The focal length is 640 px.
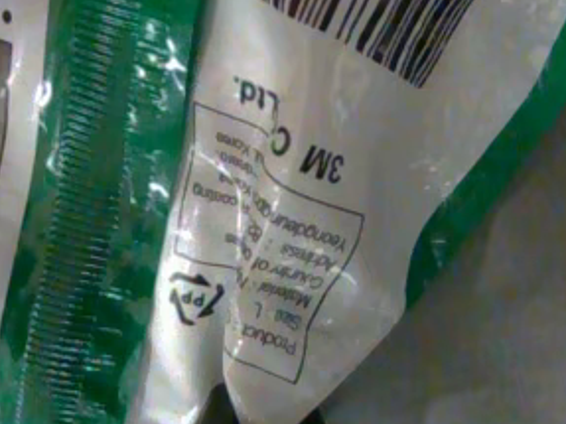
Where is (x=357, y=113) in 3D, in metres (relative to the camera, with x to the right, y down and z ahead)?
(0.010, -0.014, 0.089)

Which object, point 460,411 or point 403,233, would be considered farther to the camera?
point 460,411

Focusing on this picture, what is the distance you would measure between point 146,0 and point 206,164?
0.081ft

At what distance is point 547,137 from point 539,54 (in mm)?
15

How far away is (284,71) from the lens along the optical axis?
0.088m

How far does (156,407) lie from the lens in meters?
0.103

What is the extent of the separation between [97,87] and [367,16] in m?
0.040

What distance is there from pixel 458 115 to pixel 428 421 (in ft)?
0.190

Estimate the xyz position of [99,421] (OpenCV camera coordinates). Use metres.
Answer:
(-0.030, 0.034, 0.105)

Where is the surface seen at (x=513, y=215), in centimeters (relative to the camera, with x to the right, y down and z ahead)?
(3.8, 0.1, 10.7)

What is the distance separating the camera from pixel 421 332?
0.374 feet

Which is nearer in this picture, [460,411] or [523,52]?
[523,52]

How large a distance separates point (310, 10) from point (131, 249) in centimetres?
4.4

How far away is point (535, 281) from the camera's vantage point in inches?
4.34

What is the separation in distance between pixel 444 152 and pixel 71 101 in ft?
0.183

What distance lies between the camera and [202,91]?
3.61 inches

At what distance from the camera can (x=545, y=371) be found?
115mm

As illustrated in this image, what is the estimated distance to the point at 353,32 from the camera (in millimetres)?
87

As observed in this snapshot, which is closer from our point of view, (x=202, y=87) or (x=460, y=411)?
(x=202, y=87)

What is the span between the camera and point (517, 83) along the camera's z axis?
0.312ft

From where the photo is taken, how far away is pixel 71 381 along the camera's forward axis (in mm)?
104
